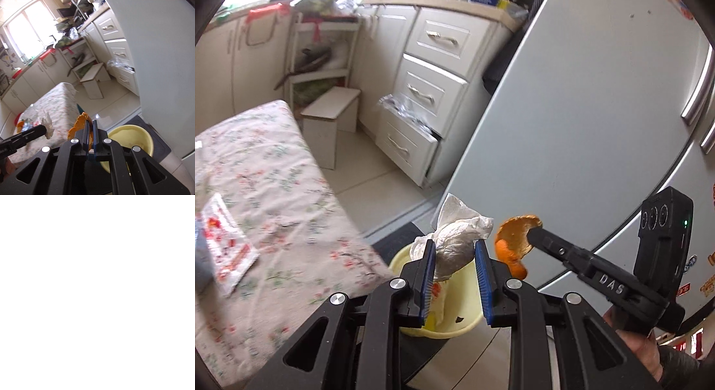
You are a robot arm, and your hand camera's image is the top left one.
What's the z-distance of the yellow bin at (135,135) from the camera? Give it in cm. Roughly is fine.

~38 centimetres.

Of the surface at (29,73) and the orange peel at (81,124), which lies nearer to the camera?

The orange peel at (81,124).

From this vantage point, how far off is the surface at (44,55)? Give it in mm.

~1005 millimetres.

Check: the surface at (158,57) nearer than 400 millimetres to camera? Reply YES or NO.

YES.

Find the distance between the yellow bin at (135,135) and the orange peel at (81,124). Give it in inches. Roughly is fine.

~14 inches.

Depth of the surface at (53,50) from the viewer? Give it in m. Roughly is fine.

~1.05 metres.

